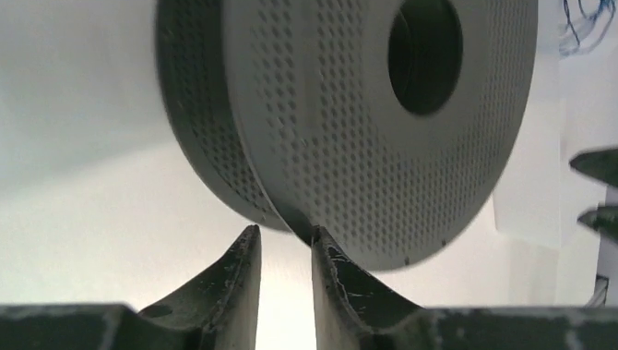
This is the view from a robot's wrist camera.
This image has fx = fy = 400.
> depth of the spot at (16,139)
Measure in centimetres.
About 14 centimetres.
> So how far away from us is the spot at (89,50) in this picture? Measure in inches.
Roughly 6 inches from the viewpoint.
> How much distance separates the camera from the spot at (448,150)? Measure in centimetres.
The depth is 20 centimetres.
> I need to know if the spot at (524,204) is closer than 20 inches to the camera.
yep
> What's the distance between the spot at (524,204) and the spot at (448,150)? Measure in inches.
Somewhere around 9 inches.
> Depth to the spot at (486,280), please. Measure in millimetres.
407 millimetres.
